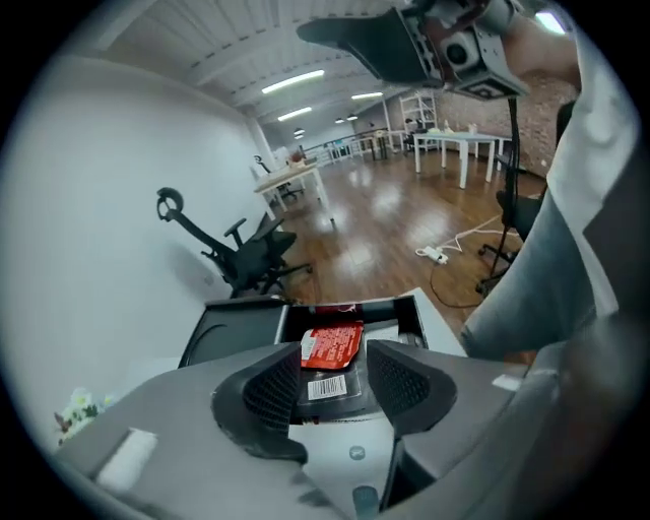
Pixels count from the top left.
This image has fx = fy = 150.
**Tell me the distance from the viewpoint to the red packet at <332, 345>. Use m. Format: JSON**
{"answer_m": 0.14}

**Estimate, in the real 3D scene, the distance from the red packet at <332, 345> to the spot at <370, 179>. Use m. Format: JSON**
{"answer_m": 3.19}

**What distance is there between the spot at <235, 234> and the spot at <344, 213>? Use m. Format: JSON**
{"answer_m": 1.37}

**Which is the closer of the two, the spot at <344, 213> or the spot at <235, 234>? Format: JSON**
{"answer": "spot at <235, 234>"}

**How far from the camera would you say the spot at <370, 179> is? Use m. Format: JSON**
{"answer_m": 2.72}

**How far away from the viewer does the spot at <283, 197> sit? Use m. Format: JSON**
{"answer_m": 3.42}

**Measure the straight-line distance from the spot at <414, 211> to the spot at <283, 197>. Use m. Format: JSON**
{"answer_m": 2.91}

